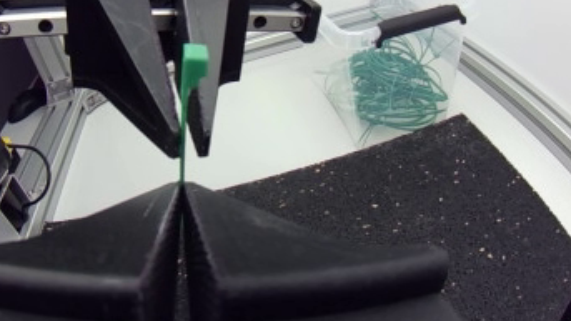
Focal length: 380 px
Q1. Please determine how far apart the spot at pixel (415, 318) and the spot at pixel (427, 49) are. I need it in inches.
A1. ~17.6 in

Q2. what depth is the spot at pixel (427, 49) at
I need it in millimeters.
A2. ~432 mm

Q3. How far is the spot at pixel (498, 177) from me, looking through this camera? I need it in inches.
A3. ~15.6 in

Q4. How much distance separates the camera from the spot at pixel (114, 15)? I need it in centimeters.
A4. ~10.9 cm

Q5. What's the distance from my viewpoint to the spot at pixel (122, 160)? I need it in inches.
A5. ~21.5 in

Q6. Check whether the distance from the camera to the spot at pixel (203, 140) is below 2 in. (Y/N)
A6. N

